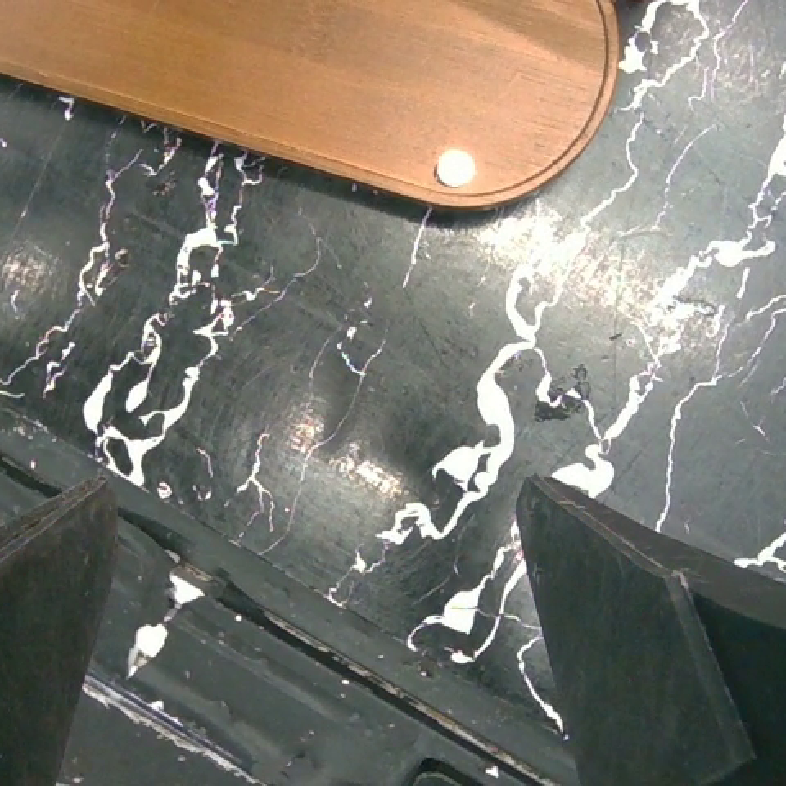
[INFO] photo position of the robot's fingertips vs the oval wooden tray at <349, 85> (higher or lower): lower
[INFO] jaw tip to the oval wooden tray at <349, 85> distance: 7 inches
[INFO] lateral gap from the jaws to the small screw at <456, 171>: 2 inches to the right
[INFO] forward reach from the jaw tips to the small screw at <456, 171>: 5 inches
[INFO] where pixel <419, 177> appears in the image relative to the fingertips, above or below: above
